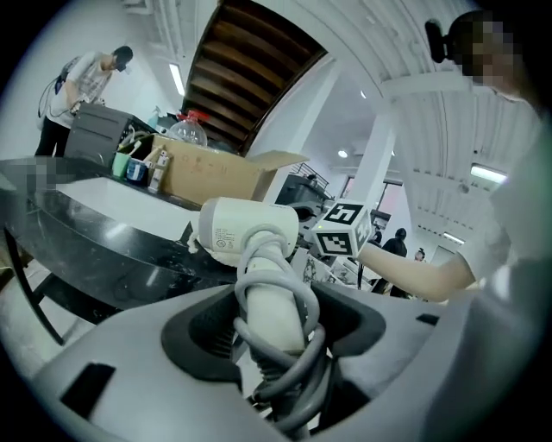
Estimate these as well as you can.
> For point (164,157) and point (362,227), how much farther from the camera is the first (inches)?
9.1 inches farther.
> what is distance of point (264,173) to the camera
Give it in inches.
Approximately 41.6 inches.
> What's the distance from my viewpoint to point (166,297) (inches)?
6.4 inches from the camera.
